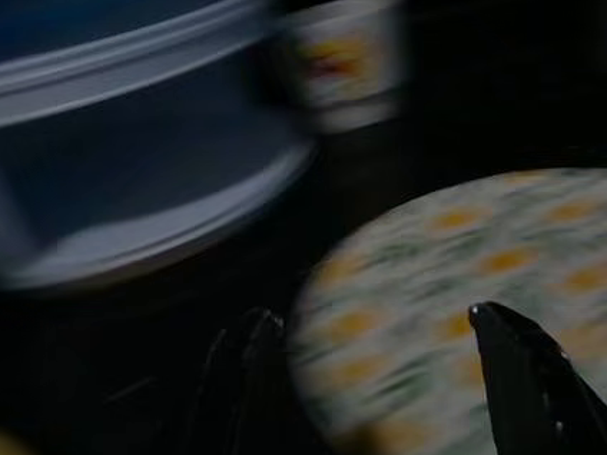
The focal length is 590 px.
> gripper aperture needed for the small white cup?
A) 4.0 cm
B) 7.9 cm
C) 2.1 cm
B
> What's the camera depth reading for the small white cup?
A) 20.8 cm
B) 39.6 cm
C) 75.4 cm
B
